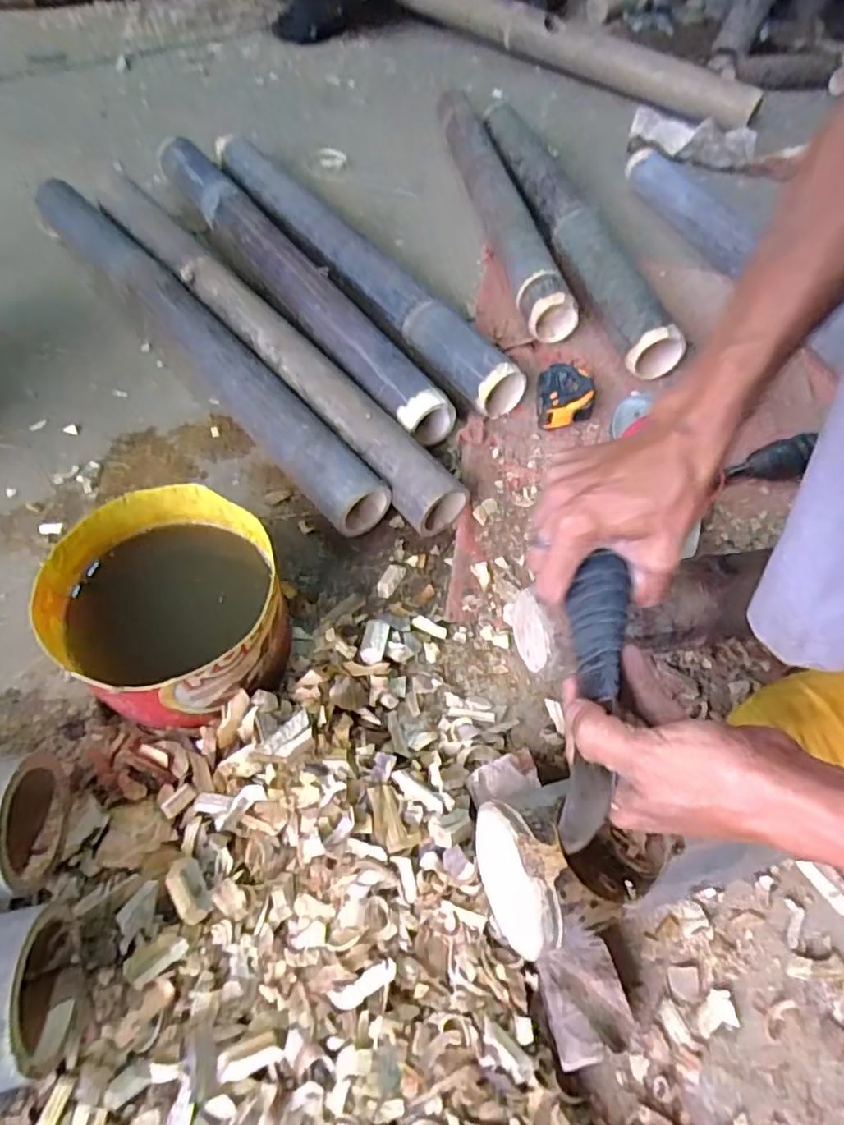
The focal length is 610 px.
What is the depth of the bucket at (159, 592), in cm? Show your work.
Edges: (29, 612), (288, 612)
Actual size ≈ 18.4 cm
Size in pixels = 288 - 29 = 259 px
Distance = focal length * actual size / size in pixels = 610 * 18.4 / 259 = 43.3 cm
